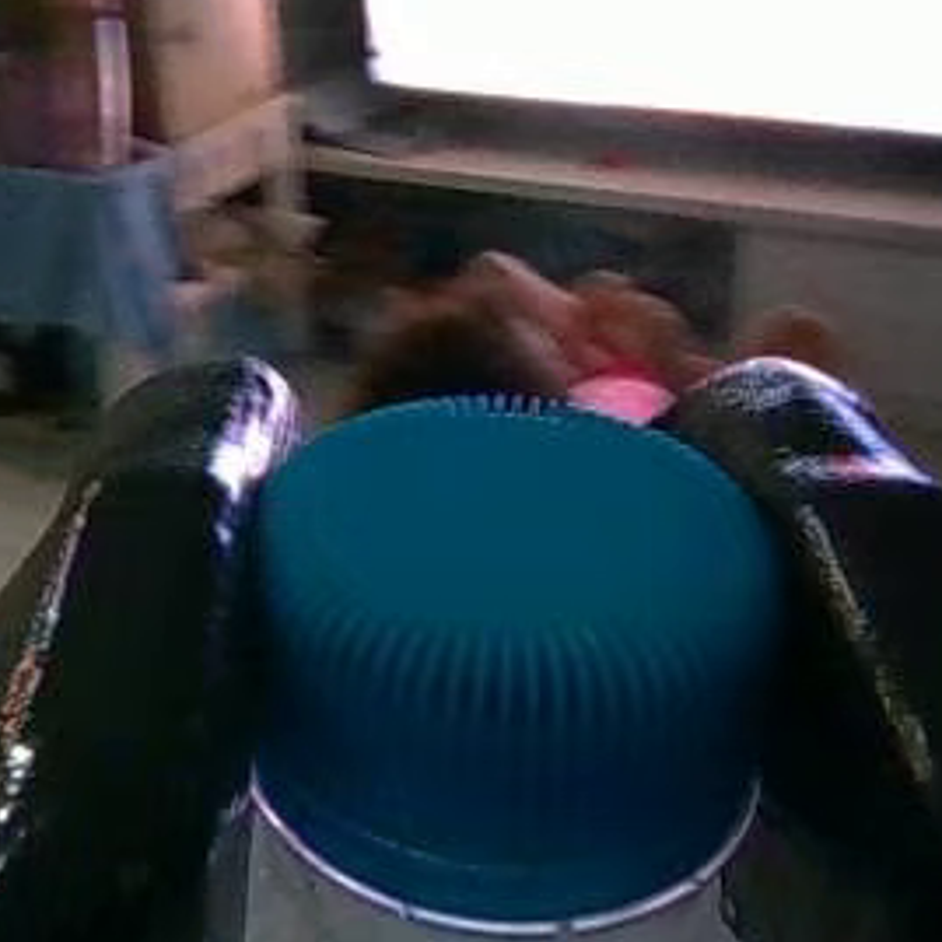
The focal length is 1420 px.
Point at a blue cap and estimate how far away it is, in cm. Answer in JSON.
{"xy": [516, 593], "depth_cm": 7.1}
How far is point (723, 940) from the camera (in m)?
0.079
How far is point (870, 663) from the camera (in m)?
0.064
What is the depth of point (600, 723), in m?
0.067
